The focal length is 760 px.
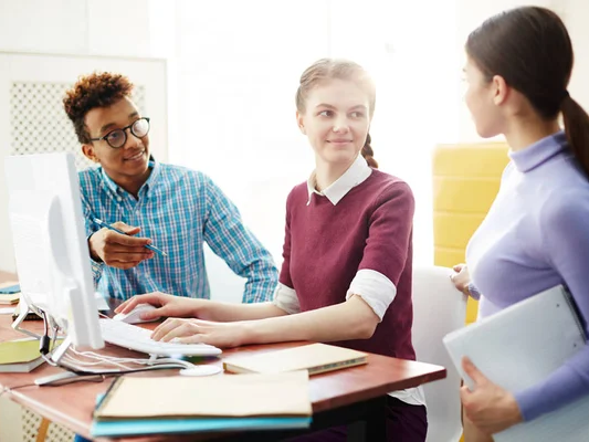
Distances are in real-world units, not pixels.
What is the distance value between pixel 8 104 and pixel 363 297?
79.6 inches

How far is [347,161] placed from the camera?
1894mm

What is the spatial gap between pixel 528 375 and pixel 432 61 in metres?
2.29

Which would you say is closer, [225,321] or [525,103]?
[525,103]

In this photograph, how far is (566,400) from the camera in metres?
1.23

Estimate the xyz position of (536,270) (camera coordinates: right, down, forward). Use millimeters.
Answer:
(407, 83, 1289)

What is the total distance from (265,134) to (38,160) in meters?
2.77

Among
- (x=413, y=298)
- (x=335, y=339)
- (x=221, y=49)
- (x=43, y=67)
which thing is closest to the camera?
(x=335, y=339)

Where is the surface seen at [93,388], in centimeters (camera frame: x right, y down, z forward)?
(-36, 30, 135)

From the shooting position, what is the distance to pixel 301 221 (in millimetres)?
1984

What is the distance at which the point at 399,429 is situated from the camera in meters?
1.70

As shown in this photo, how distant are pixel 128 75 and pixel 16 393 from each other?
7.43 ft

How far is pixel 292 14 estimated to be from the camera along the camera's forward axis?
415cm

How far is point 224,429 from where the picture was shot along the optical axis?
1.09 metres

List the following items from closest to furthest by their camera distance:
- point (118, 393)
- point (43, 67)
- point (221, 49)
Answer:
point (118, 393) < point (43, 67) < point (221, 49)

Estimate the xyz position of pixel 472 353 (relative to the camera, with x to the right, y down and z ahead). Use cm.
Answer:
(30, 22, 129)

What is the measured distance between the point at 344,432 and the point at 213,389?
49 centimetres

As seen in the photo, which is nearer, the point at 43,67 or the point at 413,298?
the point at 413,298

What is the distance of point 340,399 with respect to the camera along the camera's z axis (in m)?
1.26

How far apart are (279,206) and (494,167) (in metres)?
1.83

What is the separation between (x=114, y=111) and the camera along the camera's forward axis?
8.14ft

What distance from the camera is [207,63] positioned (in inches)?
155
